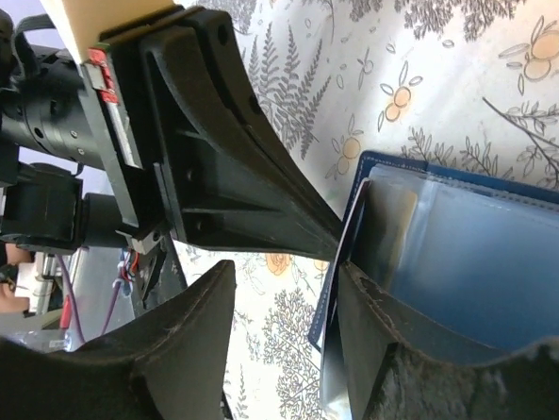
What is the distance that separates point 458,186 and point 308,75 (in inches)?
5.32

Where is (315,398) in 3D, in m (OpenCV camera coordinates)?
(0.019, 0.099, 0.211)

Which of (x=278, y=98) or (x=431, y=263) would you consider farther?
(x=278, y=98)

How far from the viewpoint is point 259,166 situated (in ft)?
0.575

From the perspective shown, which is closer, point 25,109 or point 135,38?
point 135,38

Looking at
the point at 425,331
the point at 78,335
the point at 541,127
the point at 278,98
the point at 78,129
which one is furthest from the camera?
the point at 78,335

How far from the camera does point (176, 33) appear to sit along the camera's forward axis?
0.153 m

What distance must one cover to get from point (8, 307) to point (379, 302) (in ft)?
5.439

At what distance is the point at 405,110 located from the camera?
7.27 inches

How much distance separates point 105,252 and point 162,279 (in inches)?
11.58

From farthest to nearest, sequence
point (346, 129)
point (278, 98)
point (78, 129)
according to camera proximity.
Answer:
point (278, 98) → point (346, 129) → point (78, 129)

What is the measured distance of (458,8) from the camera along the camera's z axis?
16.7 centimetres

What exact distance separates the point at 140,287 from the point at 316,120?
31.4 centimetres

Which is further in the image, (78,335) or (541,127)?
(78,335)

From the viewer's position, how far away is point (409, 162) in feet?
0.584

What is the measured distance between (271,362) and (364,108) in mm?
158

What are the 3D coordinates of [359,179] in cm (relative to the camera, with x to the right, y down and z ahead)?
(4.0, -1.5, 20.1)

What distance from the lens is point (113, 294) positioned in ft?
1.857

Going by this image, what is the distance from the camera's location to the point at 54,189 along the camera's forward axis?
42.1 cm

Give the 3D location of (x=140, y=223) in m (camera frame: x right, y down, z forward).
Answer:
(-0.065, 0.006, 0.194)

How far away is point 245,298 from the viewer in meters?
0.283

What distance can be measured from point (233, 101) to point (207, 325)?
4.29 inches

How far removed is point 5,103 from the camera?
0.203m
